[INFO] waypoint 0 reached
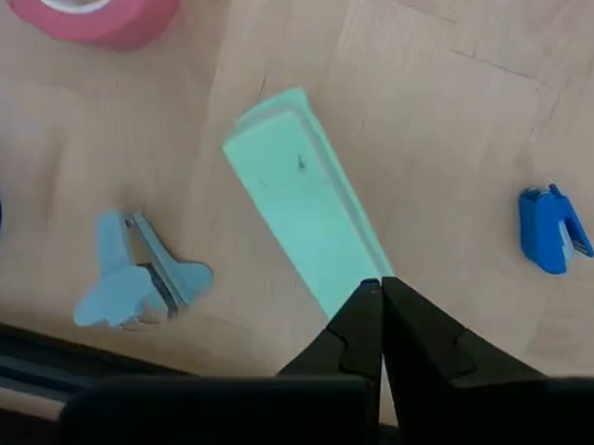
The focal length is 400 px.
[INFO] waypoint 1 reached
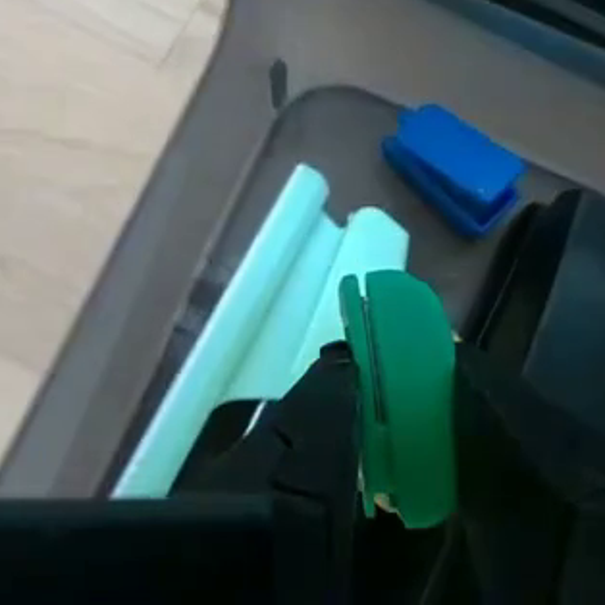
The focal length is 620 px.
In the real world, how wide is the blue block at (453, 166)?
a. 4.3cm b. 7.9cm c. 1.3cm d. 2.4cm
d. 2.4cm
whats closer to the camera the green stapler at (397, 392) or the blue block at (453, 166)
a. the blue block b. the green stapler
b. the green stapler
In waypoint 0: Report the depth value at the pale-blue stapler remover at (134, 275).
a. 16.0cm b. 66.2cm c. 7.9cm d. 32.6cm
a. 16.0cm
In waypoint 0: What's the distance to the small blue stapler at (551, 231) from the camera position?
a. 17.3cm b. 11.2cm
a. 17.3cm
